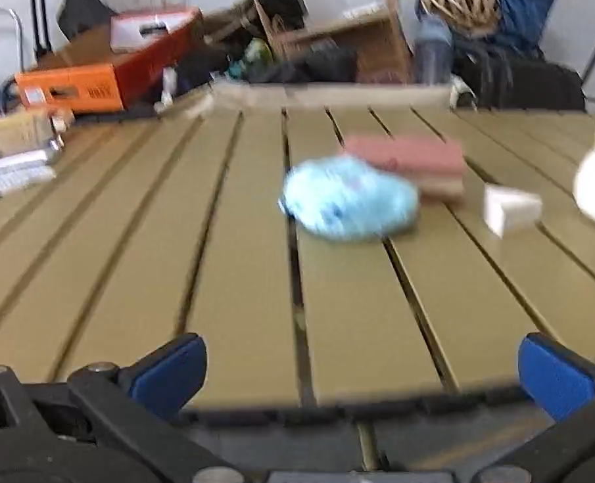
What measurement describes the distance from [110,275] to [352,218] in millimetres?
156

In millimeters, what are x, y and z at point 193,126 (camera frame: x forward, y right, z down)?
(637, -141, -152)

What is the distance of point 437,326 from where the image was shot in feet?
0.77

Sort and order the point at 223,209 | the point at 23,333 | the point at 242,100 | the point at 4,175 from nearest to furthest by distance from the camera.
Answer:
the point at 23,333 < the point at 223,209 < the point at 4,175 < the point at 242,100

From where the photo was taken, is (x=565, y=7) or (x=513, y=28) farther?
(x=565, y=7)

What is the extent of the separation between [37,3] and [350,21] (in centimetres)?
70.1

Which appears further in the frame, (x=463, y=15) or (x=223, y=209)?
(x=463, y=15)

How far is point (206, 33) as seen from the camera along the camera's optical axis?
1.03 meters

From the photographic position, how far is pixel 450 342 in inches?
8.72

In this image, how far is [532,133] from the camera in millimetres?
557

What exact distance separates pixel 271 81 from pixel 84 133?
289 millimetres

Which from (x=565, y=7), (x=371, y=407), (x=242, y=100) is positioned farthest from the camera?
(x=565, y=7)

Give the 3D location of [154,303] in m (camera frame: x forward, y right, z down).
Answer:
(0.264, -0.080, 0.034)

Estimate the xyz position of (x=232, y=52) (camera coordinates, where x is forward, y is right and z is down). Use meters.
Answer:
(0.798, -0.118, -0.321)

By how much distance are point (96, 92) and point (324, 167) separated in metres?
0.54

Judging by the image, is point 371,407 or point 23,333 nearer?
point 371,407

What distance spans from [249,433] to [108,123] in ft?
2.04

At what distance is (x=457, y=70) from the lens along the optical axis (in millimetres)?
797

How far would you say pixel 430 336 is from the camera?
0.747ft

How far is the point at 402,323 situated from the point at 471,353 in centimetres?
3.9

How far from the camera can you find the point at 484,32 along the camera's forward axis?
38.95 inches

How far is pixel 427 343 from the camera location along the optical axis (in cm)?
22.7

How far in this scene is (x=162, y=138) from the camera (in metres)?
0.58
